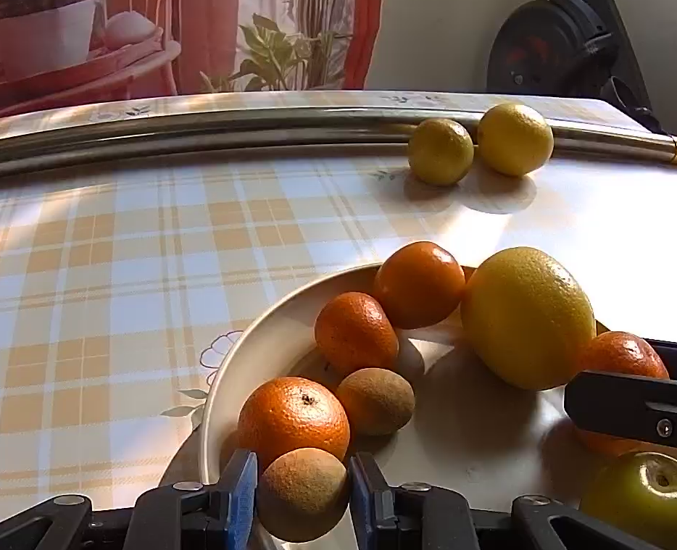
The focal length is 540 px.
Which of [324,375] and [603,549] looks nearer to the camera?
[603,549]

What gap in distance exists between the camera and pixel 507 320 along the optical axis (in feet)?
0.678

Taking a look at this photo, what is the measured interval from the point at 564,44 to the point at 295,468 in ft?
4.361

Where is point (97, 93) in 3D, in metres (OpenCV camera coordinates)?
(-0.315, -0.250, 0.647)

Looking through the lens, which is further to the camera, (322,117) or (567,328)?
(322,117)

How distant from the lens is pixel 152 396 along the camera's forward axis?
205 mm

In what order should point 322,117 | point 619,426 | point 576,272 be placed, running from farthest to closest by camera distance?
1. point 322,117
2. point 576,272
3. point 619,426

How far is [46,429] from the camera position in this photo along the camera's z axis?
0.605 feet

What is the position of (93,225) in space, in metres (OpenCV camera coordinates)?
(-0.141, -0.032, 0.292)

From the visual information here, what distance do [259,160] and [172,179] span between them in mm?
64

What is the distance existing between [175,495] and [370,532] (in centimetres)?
4.0

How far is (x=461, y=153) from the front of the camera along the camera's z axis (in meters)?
0.355

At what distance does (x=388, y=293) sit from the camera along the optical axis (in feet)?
0.738

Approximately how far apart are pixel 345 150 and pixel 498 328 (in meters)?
0.227

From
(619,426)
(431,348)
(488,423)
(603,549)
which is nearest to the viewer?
(603,549)

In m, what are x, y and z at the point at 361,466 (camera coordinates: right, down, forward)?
(0.006, 0.048, 0.130)

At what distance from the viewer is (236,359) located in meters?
0.192

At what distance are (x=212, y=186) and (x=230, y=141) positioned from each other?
4.6 centimetres

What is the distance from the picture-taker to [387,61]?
1447mm

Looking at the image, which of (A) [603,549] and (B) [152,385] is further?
(B) [152,385]

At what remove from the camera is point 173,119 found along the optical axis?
1.153 feet

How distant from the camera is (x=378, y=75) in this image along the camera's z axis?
1.467 m

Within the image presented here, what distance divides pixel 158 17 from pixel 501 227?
0.588 meters
